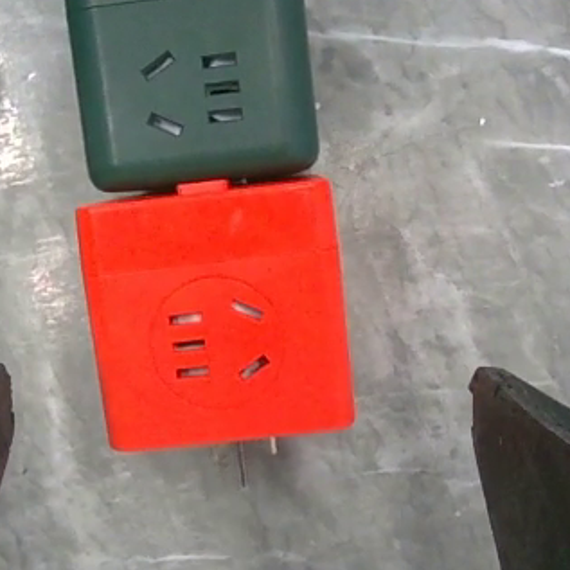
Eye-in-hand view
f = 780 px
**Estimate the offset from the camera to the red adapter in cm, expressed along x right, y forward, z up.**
(-1.2, 17.8, 0.1)

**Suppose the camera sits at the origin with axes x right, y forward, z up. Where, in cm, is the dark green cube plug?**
(-1.8, 18.0, 6.5)

